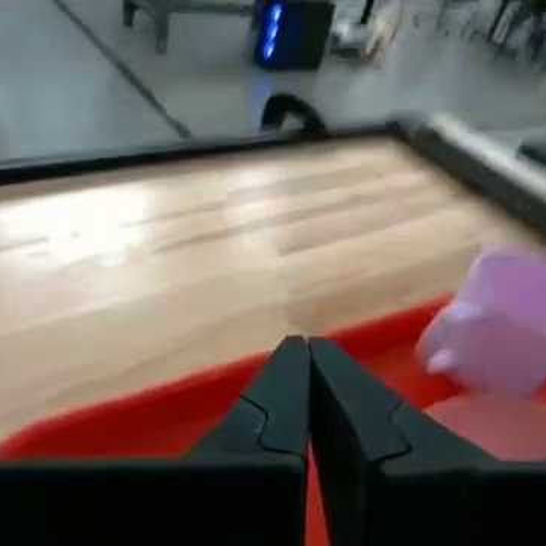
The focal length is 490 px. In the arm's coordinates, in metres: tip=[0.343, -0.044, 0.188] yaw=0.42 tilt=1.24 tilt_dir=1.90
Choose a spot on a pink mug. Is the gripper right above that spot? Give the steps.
Pink mug: pixel (504, 351)
Where the gripper would land: below the image
Error right in the image ≈ 0.178 m
Error up in the image ≈ 0.143 m
Image right, in the arm's axes = (cos(yaw), sin(yaw)) = (cos(0.42), sin(0.42)) = (0.913, 0.408)
Image up, in the arm's axes = (-sin(yaw), cos(yaw)) = (-0.408, 0.913)
Move = error right × image right + error up × image up = 0.178 × (0.913, 0.408) + 0.143 × (-0.408, 0.913) = (0.104, 0.203) m
New position = tip + move = (0.343, -0.044) + (0.104, 0.203) = (0.447, 0.159) m
Length of the move = √(0.104² + 0.203²) = 0.228 m
Lined up (within 0.02 m)? 0.228 ≥ 0.02, so no
